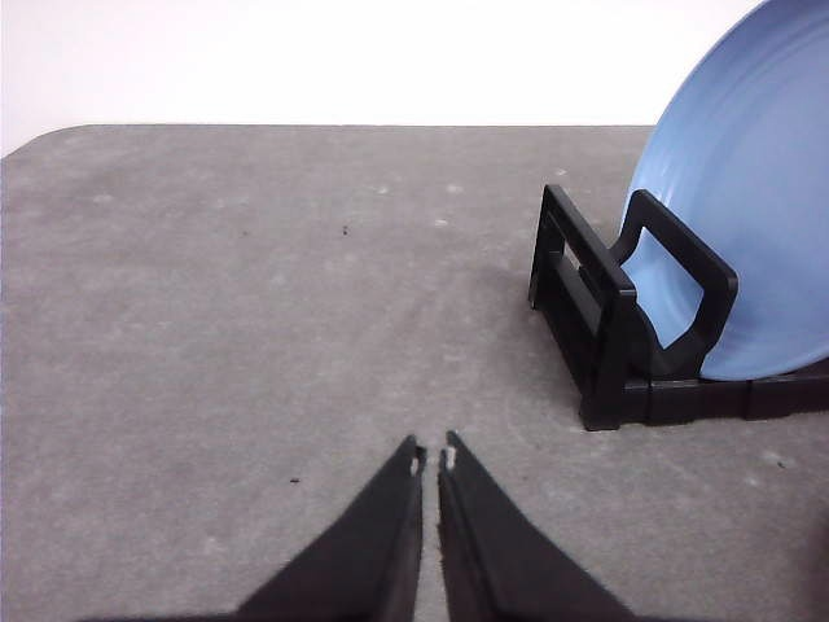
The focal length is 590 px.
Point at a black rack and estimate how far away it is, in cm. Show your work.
Pixel: (635, 381)
Endpoints: (671, 213), (685, 421)
Size in the image = √((685 − 671)² + (421 − 213)²) = 208 px
Physical size ≈ 10.5 cm
Depth = focal length × physical size ÷ size in the image = 590 × 10.5 ÷ 208 = 29.8 cm
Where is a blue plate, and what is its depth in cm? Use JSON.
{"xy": [735, 158], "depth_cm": 33.6}
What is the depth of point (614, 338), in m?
0.26
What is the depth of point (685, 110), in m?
0.36
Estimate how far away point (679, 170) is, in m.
0.36
